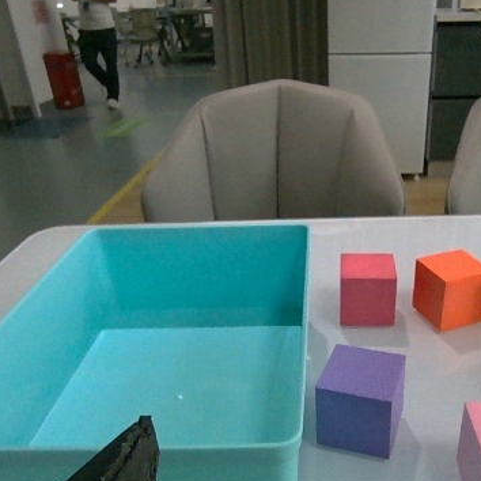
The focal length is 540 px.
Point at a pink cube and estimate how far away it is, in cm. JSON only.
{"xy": [370, 277], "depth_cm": 55.9}
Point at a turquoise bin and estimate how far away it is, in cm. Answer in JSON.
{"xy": [175, 325], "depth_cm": 59.8}
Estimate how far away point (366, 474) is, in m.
0.413
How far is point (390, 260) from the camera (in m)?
0.587
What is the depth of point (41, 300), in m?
0.474
